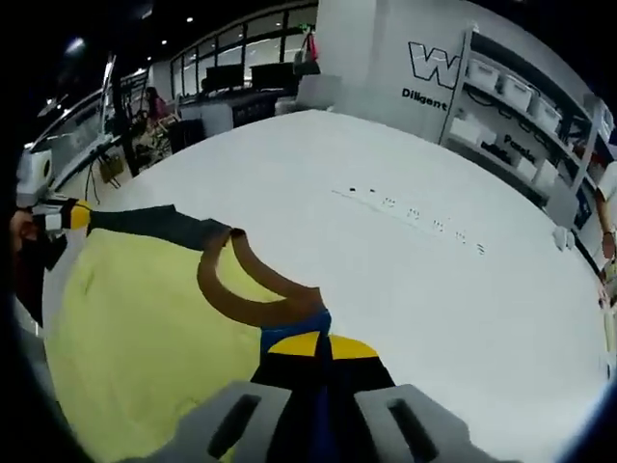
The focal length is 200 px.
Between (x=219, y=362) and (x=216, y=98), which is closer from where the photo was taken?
(x=219, y=362)

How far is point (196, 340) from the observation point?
0.114 m

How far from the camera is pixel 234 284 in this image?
0.157 meters

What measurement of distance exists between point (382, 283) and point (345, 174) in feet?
0.736

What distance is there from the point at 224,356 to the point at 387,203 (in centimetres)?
28.6

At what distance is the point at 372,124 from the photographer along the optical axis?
69.3 cm

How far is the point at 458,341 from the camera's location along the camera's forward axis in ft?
0.496

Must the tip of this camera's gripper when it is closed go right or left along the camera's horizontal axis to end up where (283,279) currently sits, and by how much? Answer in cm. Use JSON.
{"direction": "left", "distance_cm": 4.1}

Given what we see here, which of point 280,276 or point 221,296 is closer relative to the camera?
point 221,296

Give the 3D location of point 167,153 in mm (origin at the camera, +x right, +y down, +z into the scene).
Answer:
(-2382, -1369, 2301)

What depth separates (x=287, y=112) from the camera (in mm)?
1814

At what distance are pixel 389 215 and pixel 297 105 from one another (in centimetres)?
217.5

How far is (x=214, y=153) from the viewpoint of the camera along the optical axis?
398mm

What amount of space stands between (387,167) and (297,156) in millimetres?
189

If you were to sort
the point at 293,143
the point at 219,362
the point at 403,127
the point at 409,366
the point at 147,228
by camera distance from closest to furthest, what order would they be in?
1. the point at 219,362
2. the point at 409,366
3. the point at 147,228
4. the point at 293,143
5. the point at 403,127

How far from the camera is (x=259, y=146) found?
1.408ft

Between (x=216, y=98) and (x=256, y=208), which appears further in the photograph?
(x=216, y=98)

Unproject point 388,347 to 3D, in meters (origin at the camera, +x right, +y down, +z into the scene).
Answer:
(0.059, 0.092, 0.151)

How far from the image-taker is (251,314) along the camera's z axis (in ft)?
0.446

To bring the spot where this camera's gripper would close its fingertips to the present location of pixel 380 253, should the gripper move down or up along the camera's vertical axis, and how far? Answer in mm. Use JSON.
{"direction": "up", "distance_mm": 42}

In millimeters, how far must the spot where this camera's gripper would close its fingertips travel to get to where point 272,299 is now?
53

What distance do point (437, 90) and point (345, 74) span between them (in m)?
1.033

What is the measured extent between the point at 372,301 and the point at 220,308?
0.135 metres

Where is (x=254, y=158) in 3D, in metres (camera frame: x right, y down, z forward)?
(-0.134, -0.169, 0.376)

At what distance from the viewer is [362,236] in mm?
242

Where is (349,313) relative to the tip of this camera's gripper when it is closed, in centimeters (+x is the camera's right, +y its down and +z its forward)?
(1.6, 0.9, 4.5)

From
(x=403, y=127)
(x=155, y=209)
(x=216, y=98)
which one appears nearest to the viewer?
(x=155, y=209)
